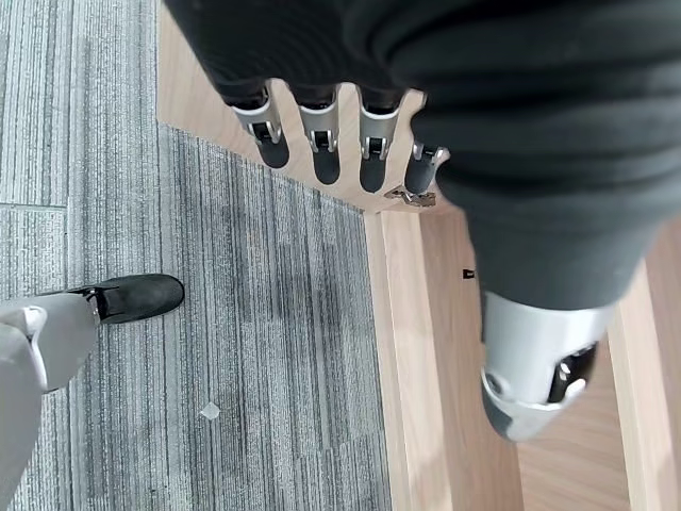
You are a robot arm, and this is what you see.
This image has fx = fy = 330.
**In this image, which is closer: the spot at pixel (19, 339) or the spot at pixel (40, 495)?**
The spot at pixel (19, 339).

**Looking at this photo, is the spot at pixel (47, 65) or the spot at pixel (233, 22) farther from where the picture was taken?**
The spot at pixel (47, 65).

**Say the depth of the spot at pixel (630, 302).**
351 millimeters.

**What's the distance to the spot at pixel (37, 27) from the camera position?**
483 millimeters.

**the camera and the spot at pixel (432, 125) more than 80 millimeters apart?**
No.

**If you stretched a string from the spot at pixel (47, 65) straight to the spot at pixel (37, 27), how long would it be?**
62 millimeters.

